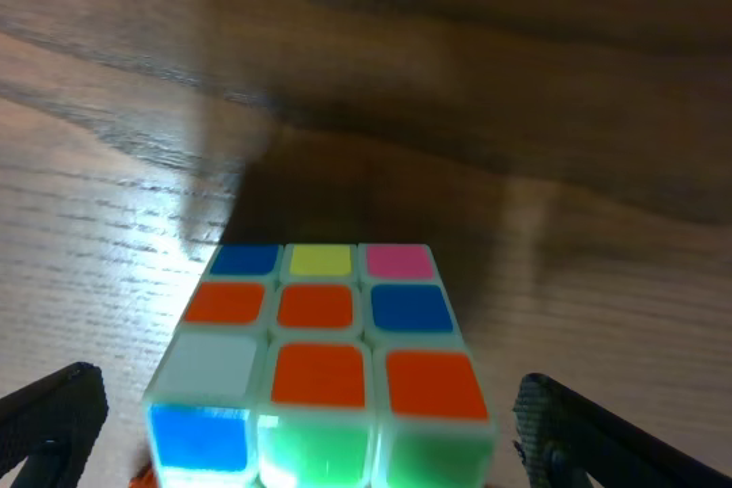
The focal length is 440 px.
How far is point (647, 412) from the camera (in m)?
0.14
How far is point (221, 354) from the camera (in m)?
0.08
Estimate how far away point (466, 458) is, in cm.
6.8
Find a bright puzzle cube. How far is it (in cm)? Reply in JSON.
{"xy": [317, 426], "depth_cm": 6.8}
